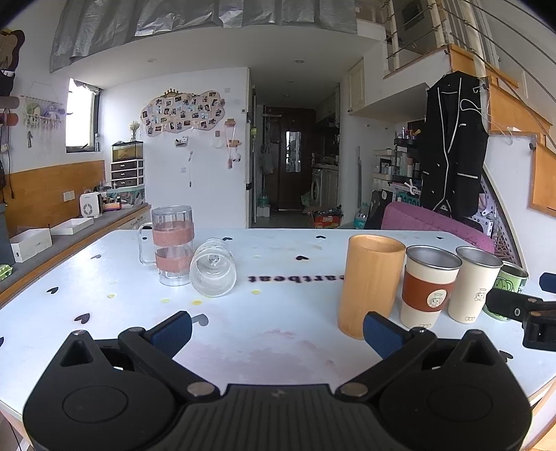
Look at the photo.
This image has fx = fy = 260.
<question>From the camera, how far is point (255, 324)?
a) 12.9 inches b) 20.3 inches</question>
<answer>a) 12.9 inches</answer>
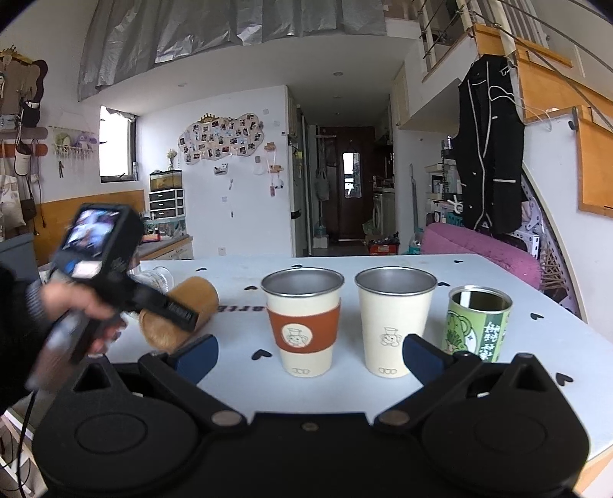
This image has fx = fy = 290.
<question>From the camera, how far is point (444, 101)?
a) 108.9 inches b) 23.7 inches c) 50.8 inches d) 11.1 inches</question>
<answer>c) 50.8 inches</answer>
